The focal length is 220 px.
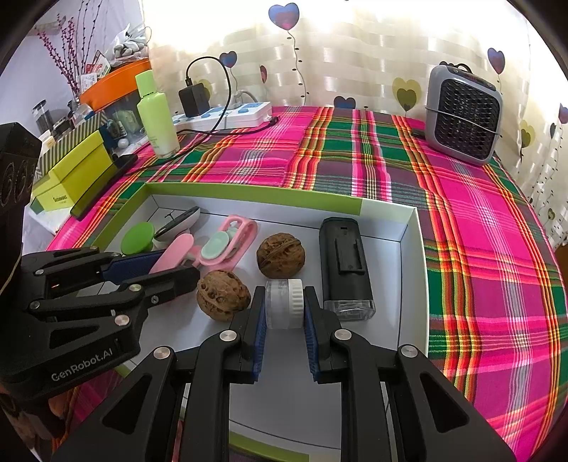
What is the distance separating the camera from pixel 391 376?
61 mm

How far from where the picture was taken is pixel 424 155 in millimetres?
229

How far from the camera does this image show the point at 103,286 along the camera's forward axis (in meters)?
0.147

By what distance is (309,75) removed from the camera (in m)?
0.351

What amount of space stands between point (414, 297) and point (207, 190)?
0.538 feet

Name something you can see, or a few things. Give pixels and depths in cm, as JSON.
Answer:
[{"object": "white cap", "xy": [284, 302], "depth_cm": 10.4}]

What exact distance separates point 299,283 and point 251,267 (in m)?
0.047

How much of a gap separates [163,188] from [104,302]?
138 millimetres

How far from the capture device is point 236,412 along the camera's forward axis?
0.088m

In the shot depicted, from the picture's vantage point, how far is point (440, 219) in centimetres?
15.6

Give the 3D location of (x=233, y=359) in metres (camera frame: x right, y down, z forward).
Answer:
(-0.018, 0.044, 0.070)

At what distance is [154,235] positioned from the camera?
0.476 ft

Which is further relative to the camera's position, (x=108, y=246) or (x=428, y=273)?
(x=108, y=246)

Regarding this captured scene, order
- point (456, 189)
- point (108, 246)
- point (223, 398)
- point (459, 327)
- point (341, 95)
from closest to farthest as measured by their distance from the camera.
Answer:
point (223, 398)
point (459, 327)
point (108, 246)
point (456, 189)
point (341, 95)

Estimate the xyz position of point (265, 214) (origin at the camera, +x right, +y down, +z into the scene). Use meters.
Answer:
(-0.013, -0.019, 0.166)

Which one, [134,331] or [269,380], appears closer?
[134,331]

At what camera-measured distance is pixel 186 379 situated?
0.206ft

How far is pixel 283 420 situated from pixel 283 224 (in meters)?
0.134
